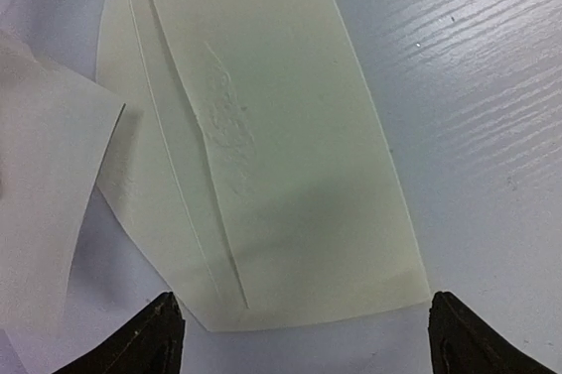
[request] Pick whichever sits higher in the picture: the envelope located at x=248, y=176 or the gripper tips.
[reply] The envelope located at x=248, y=176.
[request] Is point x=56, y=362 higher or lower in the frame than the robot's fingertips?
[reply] Lower.
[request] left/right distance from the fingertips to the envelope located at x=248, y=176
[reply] Left by 3 centimetres.
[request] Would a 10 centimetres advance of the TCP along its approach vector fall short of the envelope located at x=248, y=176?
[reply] No.
